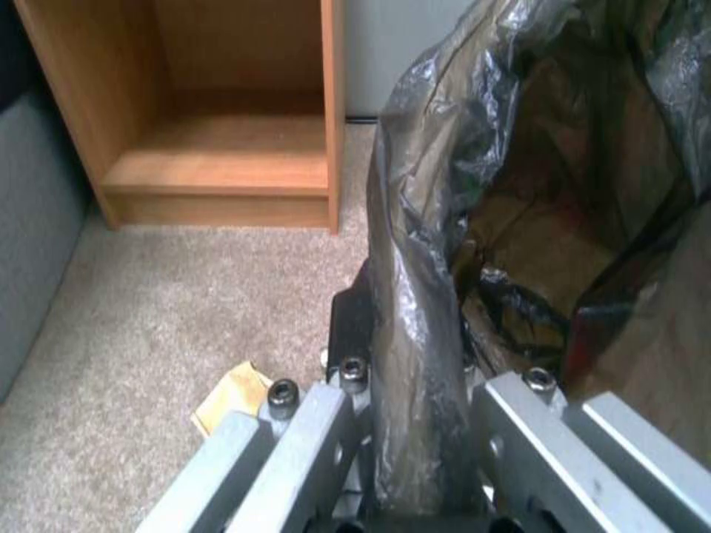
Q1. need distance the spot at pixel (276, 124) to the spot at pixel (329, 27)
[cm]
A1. 29.3 cm

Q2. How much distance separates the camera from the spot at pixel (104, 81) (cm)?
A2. 60.0 cm

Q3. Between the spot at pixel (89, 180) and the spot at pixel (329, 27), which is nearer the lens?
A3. the spot at pixel (329, 27)

